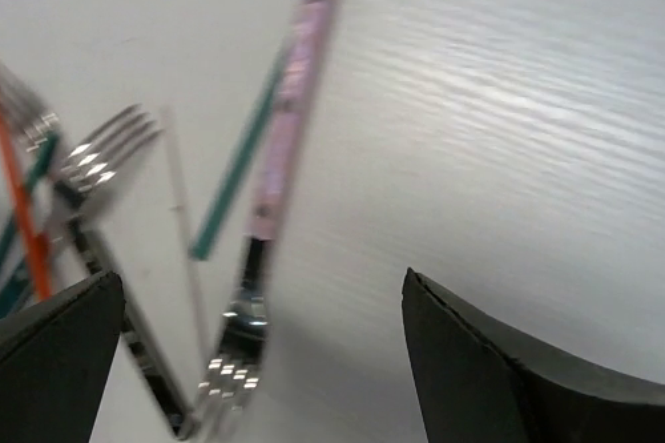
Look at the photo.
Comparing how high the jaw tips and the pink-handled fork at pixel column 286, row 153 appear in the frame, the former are lower.
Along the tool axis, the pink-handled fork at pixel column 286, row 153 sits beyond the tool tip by 8 cm.
